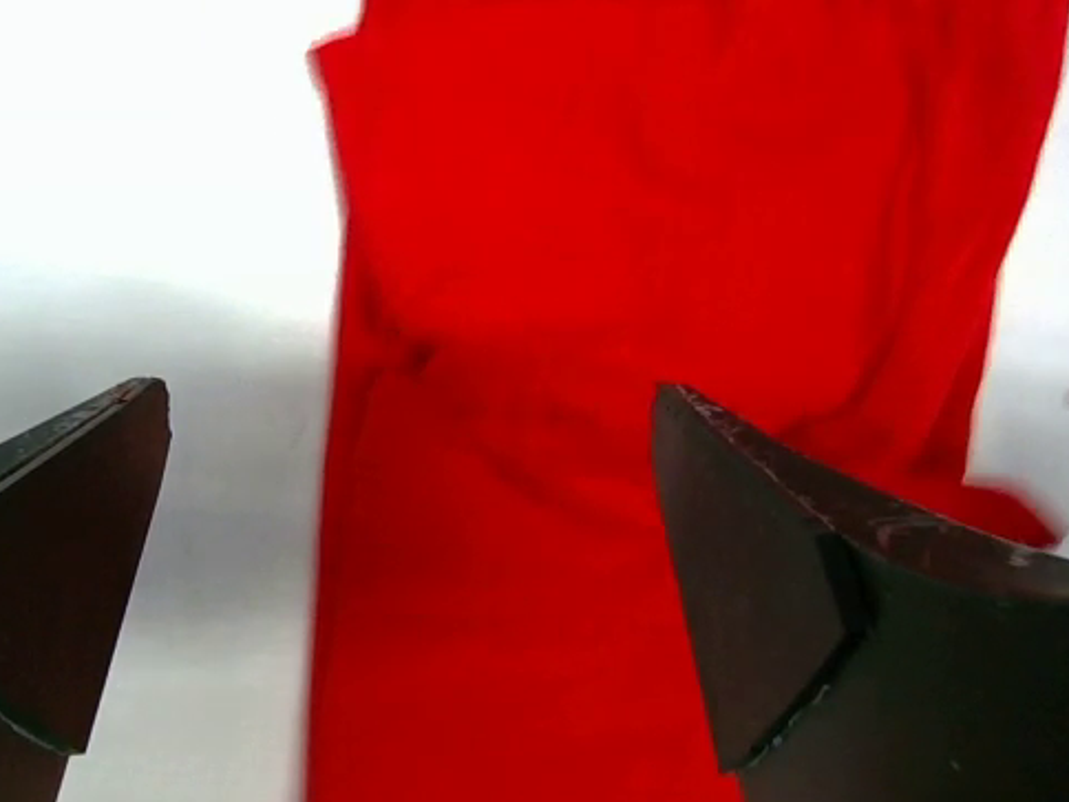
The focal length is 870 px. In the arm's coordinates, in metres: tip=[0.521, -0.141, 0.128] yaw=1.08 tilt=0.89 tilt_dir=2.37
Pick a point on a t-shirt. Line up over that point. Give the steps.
T-shirt: at (674, 208)
Going straight down, the gripper lands at: (296, 346)
Offset right in the image ≈ 0.121 m
Offset up in the image ≈ 0.043 m
Image right, in the arm's axes = (cos(yaw), sin(yaw)) = (cos(1.08), sin(1.08)) = (0.471, 0.882)
Image up, in the arm's axes = (-sin(yaw), cos(yaw)) = (-0.882, 0.471)
Move = offset right × image right + offset up × image up = 0.121 × (0.471, 0.882) + 0.043 × (-0.882, 0.471) = (0.019, 0.127) m
New position = tip + move = (0.521, -0.141) + (0.019, 0.127) = (0.540, -0.014) m
Length of the move = √(0.019² + 0.127²) = 0.128 m
Lined up to begin with (within 0.02 m)? 0.128 ≥ 0.02, so no
